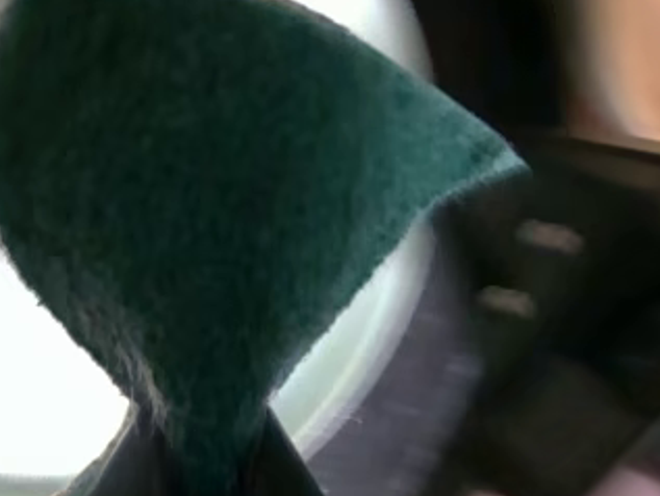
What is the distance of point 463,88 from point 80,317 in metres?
0.190

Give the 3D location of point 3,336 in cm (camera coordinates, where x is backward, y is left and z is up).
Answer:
(-16.6, 8.5, -2.3)

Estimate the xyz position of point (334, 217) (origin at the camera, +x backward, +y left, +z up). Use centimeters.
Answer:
(-8.3, 0.0, 0.4)

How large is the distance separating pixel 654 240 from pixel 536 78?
12.4cm

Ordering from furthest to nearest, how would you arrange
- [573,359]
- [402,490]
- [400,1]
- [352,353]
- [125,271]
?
[402,490]
[352,353]
[400,1]
[573,359]
[125,271]

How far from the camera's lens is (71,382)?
0.181 meters

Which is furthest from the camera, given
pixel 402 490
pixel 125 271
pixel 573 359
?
pixel 402 490

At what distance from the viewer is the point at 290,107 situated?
0.267 feet

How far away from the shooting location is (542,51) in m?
0.263

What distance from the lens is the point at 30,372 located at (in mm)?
173

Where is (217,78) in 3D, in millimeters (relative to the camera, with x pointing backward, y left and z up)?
(-79, 13, 20)

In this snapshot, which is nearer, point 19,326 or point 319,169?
point 319,169

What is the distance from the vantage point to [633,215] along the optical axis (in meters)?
0.160

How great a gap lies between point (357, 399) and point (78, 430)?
0.329 feet

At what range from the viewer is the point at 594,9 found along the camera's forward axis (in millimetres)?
270

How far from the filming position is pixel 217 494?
7.7 centimetres

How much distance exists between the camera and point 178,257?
0.078 metres

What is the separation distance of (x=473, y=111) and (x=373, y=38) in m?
0.053

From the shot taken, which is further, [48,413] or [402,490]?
[402,490]

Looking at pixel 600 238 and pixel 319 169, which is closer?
pixel 319 169

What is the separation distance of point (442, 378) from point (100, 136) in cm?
21.3

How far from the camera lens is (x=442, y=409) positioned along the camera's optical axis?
0.902ft
